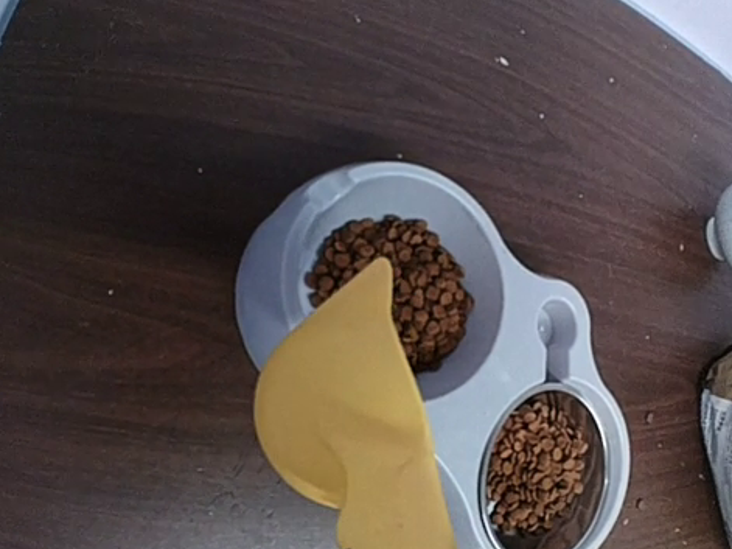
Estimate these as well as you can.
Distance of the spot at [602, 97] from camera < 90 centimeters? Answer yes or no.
Yes
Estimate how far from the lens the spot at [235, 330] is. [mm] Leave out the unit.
285
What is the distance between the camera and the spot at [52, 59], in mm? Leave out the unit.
268
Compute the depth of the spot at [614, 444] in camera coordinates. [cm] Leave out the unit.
31
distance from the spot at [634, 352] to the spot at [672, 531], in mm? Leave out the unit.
182
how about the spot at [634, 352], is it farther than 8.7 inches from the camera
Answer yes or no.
Yes
